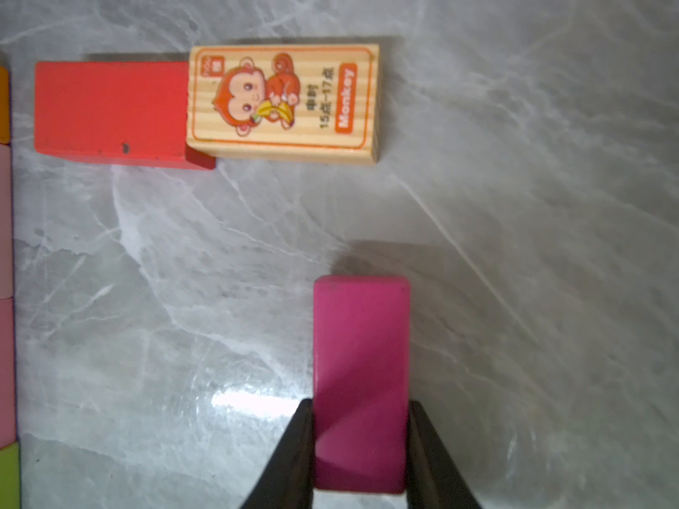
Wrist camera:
[INFO] camera-to-point (515, 88) distance (inches): 3
[INFO] true distance point (610, 200) to point (434, 238) (inches): 2
[INFO] measured depth of point (434, 238) (inches): 4
[INFO] point (610, 200) range from camera (inches): 3
[INFO] depth of point (561, 37) (inches): 3
